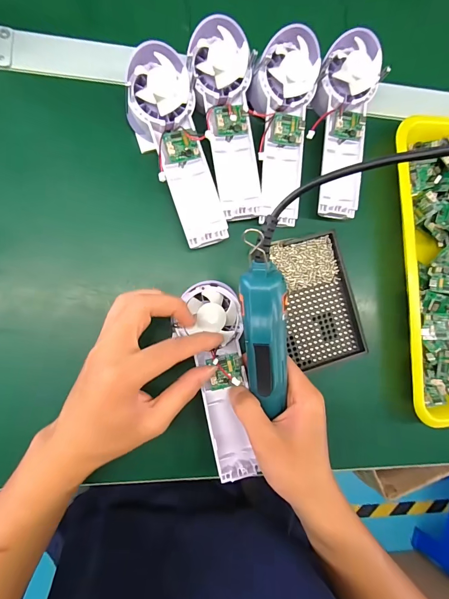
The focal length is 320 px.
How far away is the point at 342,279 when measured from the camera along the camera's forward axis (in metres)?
0.34

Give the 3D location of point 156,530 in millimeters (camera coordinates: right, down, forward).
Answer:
(-68, 233, 319)

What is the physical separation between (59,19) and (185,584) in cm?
112.1

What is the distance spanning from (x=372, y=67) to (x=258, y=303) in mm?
279

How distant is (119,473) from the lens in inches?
12.00

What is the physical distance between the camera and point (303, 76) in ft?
1.01

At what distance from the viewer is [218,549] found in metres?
0.30

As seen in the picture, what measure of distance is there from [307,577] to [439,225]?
36.5 centimetres

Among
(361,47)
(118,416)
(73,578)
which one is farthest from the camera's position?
(361,47)

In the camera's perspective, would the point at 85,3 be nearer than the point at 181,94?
No

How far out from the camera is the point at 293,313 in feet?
1.10

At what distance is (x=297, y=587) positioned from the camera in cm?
26.7

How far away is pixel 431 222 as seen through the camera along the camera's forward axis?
0.35 meters

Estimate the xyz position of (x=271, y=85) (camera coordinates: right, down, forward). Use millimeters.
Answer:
(46, -210, 316)

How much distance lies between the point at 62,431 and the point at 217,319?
14.8 cm

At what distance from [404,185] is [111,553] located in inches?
18.57

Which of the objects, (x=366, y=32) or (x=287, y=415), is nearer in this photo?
(x=287, y=415)

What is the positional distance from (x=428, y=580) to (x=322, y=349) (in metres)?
1.28

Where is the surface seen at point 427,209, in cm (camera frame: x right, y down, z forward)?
(21.9, -9.8, 35.3)

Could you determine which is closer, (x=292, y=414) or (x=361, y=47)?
(x=292, y=414)

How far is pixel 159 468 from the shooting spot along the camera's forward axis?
1.057ft

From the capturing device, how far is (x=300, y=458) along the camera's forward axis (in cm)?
25.5

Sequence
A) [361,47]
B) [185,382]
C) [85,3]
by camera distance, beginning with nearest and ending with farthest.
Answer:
1. [185,382]
2. [361,47]
3. [85,3]
